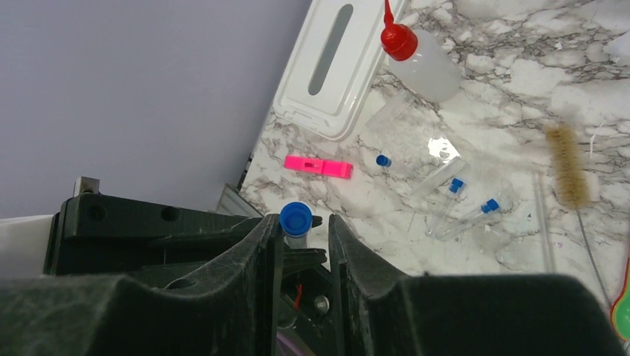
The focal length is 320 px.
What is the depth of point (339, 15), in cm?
57.8
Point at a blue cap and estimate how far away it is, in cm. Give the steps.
Location: (296, 215)
Edges: (284, 231), (307, 207)
Size in pixels = √((307 - 284)² + (231 - 207)²) = 33 px
Actual size ≈ 1.3 cm
Depth = focal length · actual size / size in pixels = 320 · 1.3 / 33 = 12.6 cm
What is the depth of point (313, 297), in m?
0.535
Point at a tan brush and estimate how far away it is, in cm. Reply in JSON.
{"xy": [571, 189], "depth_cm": 31.9}
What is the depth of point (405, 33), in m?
0.337
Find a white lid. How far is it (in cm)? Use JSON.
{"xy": [320, 94], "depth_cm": 57.8}
